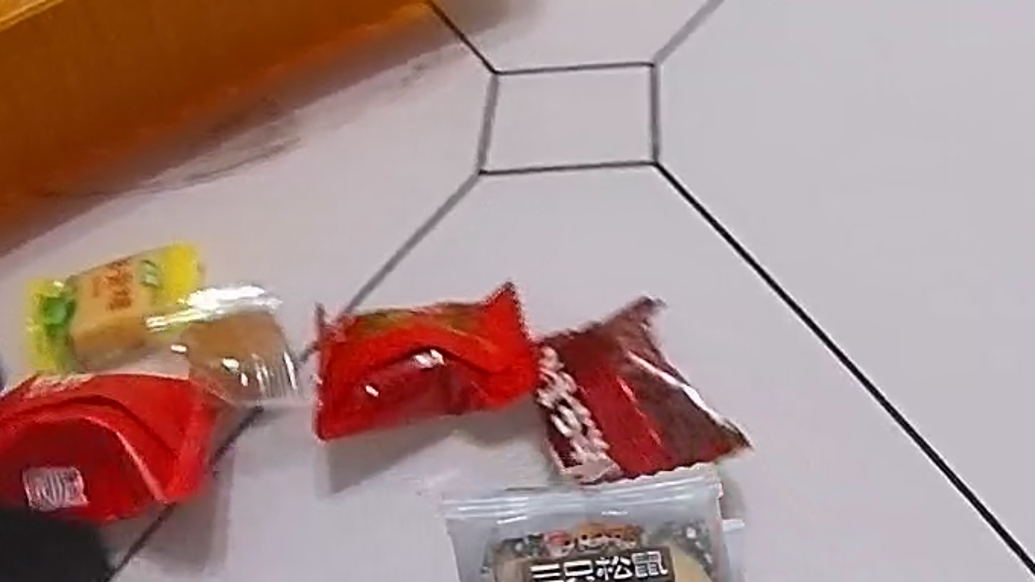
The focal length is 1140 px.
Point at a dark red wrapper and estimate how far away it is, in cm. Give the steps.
Pixel: (622, 412)
Edges: (546, 433), (682, 378)
Span in the image = sqrt((682 - 546)**2 + (433 - 378)**2) = 147 px
Actual span ~ 2.8 cm
Distance = focal length * actual span / span in the image = 1140 * 2.8 / 147 = 21.7 cm
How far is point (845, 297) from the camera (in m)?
0.250
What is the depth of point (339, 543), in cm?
21.9
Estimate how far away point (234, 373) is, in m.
0.230
